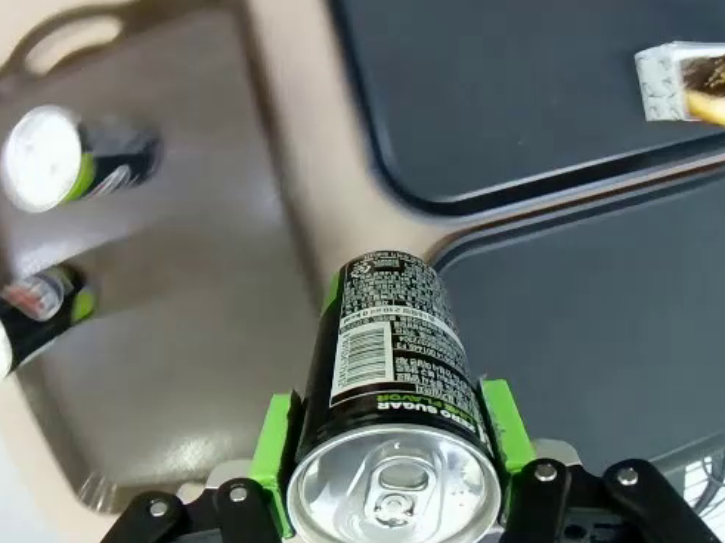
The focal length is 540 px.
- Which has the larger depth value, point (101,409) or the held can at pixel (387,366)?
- Point (101,409)
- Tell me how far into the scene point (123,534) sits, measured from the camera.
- 9.1cm
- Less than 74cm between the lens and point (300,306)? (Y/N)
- Y
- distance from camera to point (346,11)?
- 33.5cm
